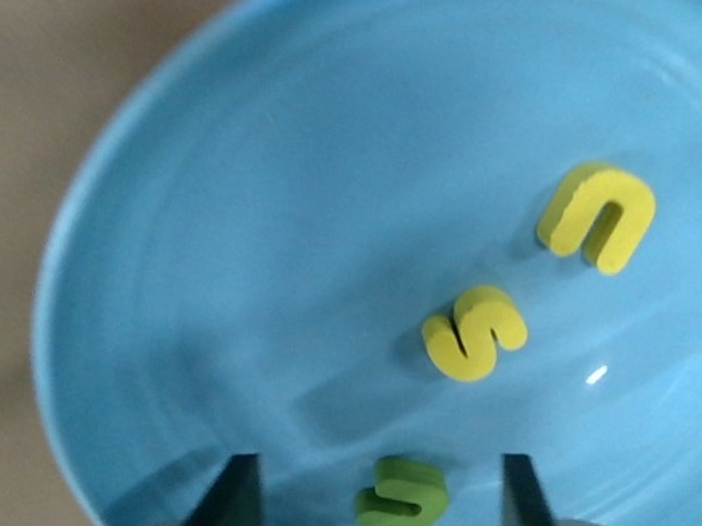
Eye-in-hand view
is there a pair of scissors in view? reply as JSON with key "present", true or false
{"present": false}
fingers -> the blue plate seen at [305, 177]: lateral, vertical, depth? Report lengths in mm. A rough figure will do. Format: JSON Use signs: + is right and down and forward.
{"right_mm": -15, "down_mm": -80, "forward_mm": -22}
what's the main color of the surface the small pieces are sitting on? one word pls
Blue
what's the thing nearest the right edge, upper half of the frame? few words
yellow curved letter piece, like an n or u
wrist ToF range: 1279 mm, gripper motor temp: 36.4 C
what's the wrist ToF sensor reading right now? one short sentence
The wrist ToF sensor reads 1279 mm.
